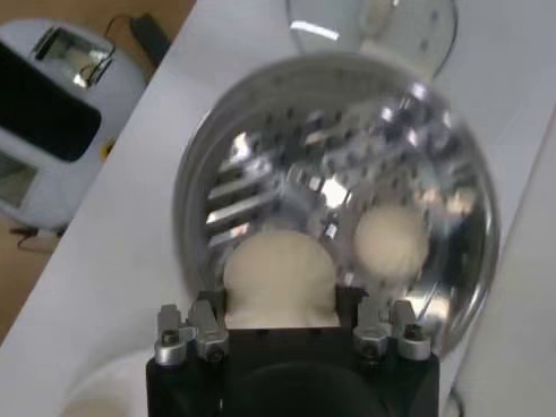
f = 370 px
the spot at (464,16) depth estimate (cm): 63.3
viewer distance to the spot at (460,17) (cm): 63.2
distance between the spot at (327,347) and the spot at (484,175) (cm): 26.8
